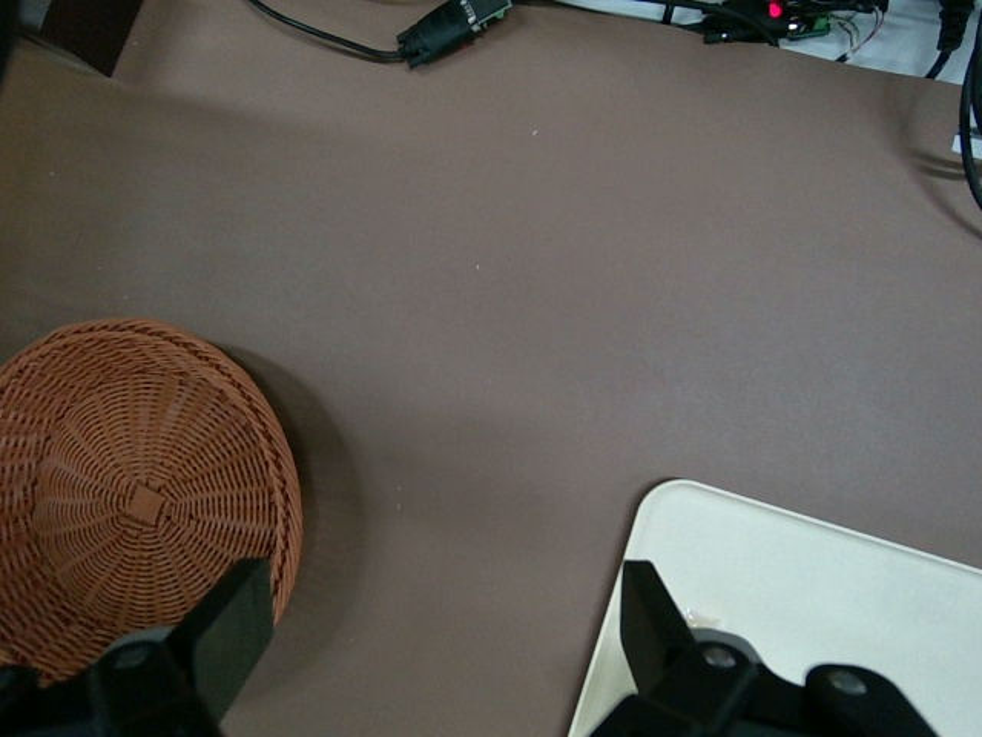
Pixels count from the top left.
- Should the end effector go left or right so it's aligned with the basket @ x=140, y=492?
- Left.
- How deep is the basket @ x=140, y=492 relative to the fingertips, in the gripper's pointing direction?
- Around 30.0 centimetres.
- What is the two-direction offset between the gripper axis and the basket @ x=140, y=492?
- Left: 27.0 centimetres / down: 9.1 centimetres.
